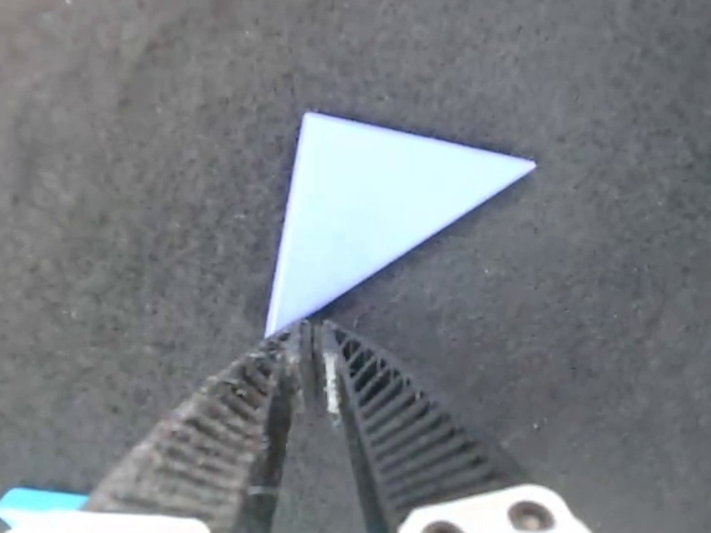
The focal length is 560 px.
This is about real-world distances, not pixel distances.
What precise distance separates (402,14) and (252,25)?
0.099 feet

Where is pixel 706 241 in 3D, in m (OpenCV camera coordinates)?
(0.085, -0.006, 0.133)

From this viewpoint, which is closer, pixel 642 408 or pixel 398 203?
pixel 398 203

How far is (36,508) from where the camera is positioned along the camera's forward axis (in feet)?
0.431

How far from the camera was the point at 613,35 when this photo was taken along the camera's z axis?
11.9 centimetres

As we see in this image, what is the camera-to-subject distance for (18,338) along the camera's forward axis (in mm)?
126

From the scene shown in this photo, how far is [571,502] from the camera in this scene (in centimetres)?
14.9

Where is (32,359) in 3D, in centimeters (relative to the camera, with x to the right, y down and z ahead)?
(-7.1, 2.1, 12.7)

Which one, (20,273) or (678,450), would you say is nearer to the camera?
(20,273)

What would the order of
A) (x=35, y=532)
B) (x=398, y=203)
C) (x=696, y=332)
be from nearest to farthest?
(x=35, y=532), (x=398, y=203), (x=696, y=332)

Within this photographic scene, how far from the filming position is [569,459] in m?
0.146

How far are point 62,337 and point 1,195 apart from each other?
0.032m

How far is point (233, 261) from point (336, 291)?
25 mm

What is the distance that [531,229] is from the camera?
129 mm

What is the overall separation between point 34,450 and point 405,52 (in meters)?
0.123

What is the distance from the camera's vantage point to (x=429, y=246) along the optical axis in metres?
0.128

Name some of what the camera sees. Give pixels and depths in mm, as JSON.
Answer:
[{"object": "pale blue wooden triangle", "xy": [377, 198], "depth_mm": 116}]

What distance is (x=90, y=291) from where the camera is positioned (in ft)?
0.409
